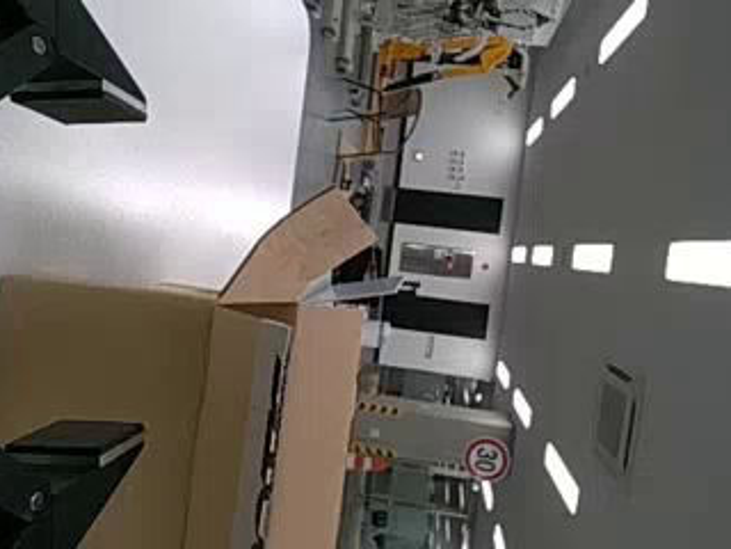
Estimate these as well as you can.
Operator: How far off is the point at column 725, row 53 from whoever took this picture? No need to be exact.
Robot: It's roughly 3.20 m from the lens.
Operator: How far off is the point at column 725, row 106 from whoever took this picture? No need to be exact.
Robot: It's roughly 3.12 m from the lens.
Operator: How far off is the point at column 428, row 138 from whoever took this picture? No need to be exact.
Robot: It's roughly 10.83 m from the lens.
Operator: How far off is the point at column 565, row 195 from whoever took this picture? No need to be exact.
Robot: It's roughly 6.82 m from the lens.
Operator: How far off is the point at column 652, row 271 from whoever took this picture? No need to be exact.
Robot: It's roughly 3.86 m from the lens.
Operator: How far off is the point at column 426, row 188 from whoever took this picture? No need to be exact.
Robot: It's roughly 10.92 m from the lens.
